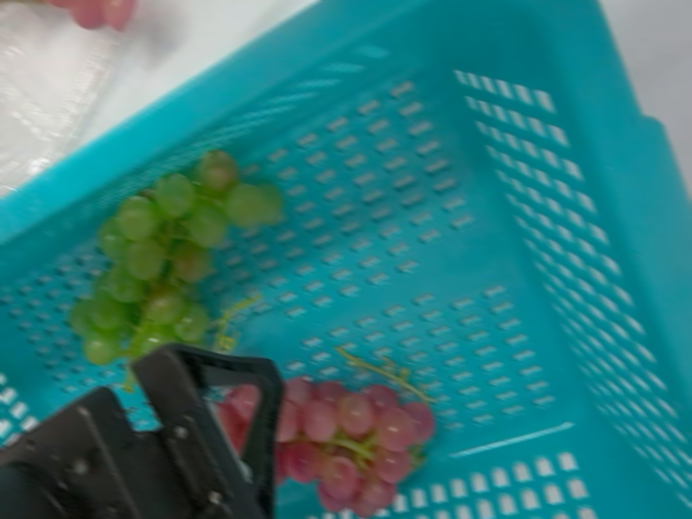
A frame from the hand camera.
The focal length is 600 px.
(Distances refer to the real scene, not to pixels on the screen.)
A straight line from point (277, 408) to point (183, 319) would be 8.7 cm long.
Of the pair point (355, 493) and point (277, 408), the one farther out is point (355, 493).
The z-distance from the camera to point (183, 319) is 29.2 cm.
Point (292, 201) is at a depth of 28.1 cm.
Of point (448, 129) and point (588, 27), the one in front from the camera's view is point (588, 27).
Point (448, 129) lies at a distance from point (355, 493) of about 16.9 cm.
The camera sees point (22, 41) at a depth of 25.5 cm.
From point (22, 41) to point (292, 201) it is 14.7 cm.
